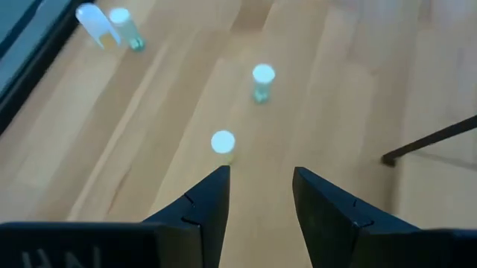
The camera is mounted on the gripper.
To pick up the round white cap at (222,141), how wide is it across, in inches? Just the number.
1.0
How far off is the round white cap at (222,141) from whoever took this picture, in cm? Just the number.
26.5
